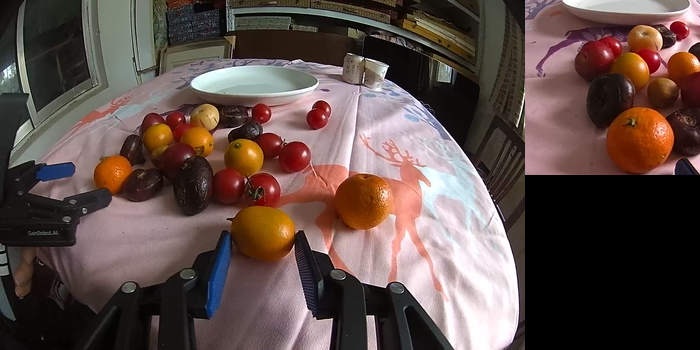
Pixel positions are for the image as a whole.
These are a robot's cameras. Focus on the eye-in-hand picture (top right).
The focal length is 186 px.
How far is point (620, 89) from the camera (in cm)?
14.1
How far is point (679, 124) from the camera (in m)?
0.128
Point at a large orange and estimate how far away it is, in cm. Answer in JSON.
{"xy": [639, 139], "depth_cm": 10.5}
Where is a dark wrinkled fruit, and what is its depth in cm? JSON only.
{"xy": [691, 130], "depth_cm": 12.3}
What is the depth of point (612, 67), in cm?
17.0
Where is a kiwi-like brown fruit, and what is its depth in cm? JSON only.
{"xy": [662, 93], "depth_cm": 15.3}
